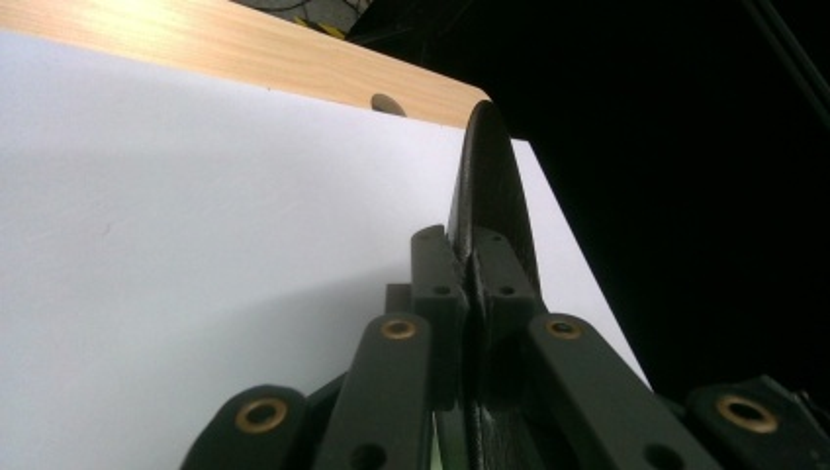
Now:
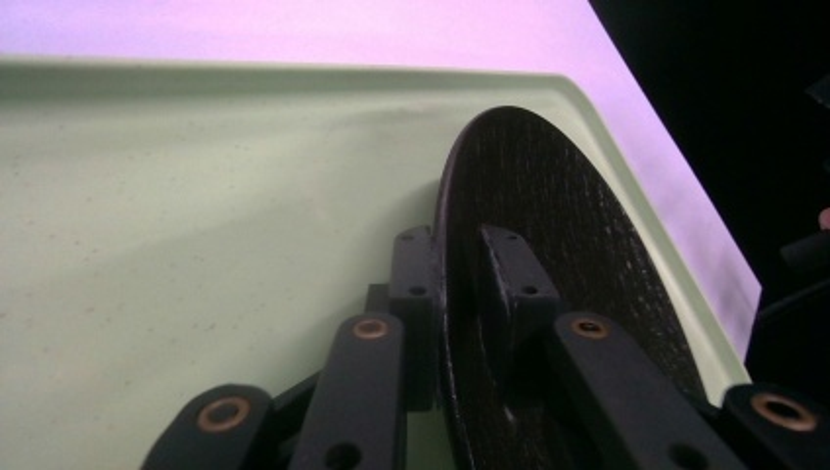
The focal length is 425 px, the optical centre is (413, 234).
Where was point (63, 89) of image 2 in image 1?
out of view
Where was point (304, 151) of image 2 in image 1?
out of view
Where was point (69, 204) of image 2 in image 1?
out of view
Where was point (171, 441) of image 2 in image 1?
on the gripper
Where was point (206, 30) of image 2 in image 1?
hidden
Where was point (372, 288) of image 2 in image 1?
on the gripper
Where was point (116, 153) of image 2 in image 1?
out of view
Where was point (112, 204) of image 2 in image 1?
out of view
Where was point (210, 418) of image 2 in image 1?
on the gripper
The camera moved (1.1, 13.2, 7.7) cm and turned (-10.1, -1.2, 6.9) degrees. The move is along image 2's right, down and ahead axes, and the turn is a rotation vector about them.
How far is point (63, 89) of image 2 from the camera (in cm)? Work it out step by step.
Same point in image 1: out of view, so can't triangulate
Estimated depth ≈ 9.6 cm
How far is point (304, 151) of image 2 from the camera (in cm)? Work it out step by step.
Same point in image 1: out of view, so can't triangulate
Estimated depth ≈ 14.1 cm
